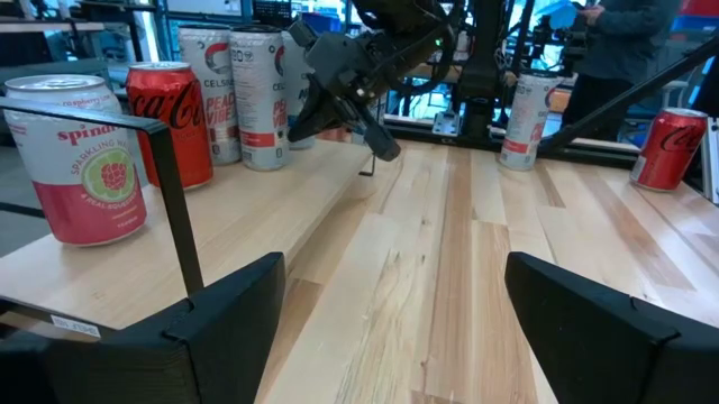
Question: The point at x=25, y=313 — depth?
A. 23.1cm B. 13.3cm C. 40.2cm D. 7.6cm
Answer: A

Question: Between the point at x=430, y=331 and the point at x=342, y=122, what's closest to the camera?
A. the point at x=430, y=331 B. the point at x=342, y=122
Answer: A

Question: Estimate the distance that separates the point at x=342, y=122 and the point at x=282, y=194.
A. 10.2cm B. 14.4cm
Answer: A

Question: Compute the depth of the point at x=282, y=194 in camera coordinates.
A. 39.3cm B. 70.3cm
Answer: A

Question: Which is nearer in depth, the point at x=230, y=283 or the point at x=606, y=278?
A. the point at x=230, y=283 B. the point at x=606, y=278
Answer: A

